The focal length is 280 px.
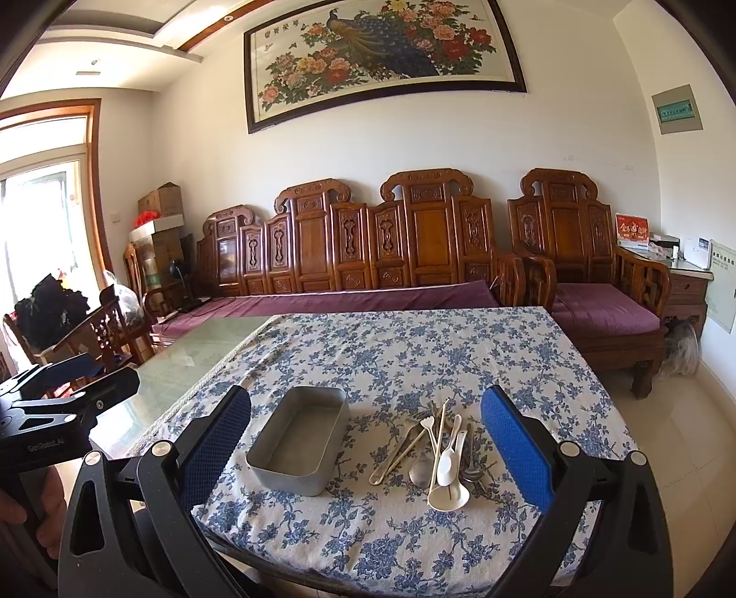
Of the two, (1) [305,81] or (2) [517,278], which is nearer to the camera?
(2) [517,278]

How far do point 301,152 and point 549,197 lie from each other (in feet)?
4.973

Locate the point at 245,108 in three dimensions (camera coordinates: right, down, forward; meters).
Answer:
(-0.852, -1.432, 1.495)

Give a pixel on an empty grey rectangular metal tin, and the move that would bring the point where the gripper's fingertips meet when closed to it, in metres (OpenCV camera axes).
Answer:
(299, 442), offset (-0.118, 0.196, 0.324)

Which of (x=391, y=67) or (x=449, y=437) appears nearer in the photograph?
(x=449, y=437)

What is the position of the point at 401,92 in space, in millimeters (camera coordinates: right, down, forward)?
(204, -1263, 1279)

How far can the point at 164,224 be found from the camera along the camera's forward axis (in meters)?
1.684

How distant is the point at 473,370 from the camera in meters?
0.590

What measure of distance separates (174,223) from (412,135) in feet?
6.034

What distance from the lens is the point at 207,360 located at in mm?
779

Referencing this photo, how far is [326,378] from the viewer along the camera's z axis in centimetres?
64.0

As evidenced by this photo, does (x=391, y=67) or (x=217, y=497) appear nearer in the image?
(x=217, y=497)

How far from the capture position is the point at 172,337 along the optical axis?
4.767 ft

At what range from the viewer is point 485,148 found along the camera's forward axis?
1.303 meters

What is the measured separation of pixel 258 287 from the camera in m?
1.832

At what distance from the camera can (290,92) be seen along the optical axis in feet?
4.597

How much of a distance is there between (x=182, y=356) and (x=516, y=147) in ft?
6.194

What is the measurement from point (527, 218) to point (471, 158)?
455mm
